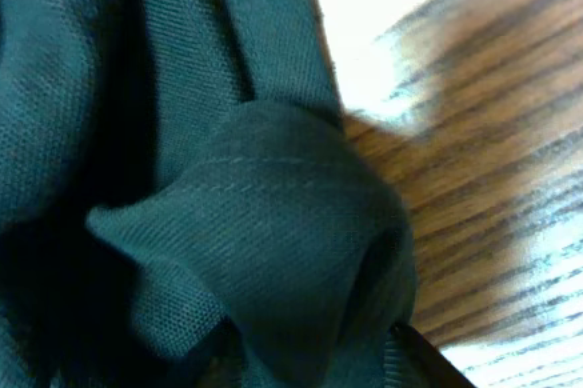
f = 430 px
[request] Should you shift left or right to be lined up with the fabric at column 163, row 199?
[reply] Left.
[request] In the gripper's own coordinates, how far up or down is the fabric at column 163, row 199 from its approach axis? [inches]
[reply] Roughly 1.4 inches up.
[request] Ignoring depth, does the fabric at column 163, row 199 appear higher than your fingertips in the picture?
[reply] Yes.
